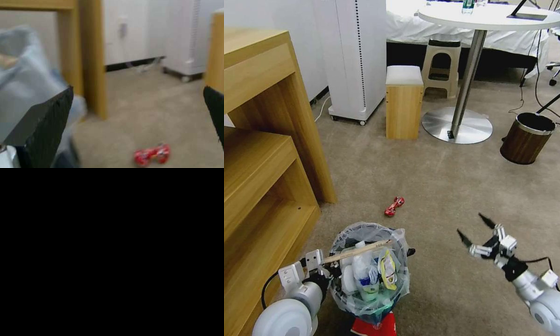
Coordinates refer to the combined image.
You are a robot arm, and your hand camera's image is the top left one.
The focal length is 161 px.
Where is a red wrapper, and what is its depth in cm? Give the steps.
Position in the image: (152, 154)
Endpoints: (133, 159), (169, 152)
Size in the image = sqrt((169 - 133)**2 + (159 - 152)**2) = 37 px
Actual size ~ 13.3 cm
Depth = focal length * actual size / size in the image = 161 * 13.3 / 37 = 57.9 cm
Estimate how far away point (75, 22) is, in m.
0.706
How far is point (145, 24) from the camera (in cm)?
178.5
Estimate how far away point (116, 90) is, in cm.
113.9
